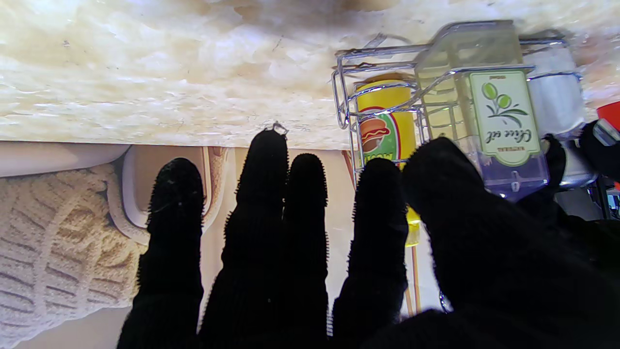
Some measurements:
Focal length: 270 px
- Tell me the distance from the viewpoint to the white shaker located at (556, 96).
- ~17.3 centimetres.
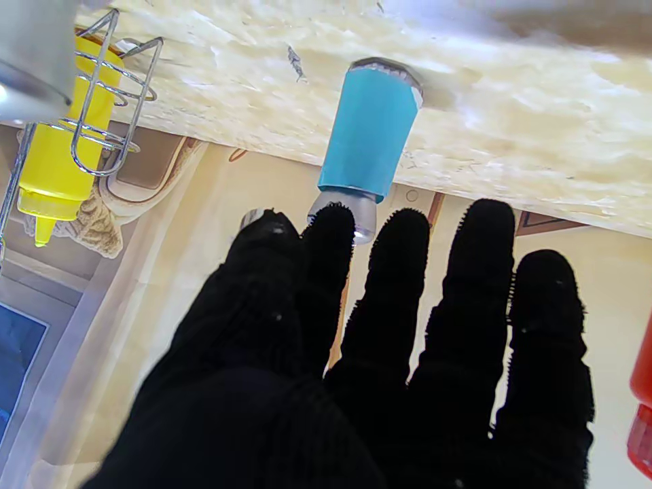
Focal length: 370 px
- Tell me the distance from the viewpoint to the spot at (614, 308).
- ~34.8 centimetres.
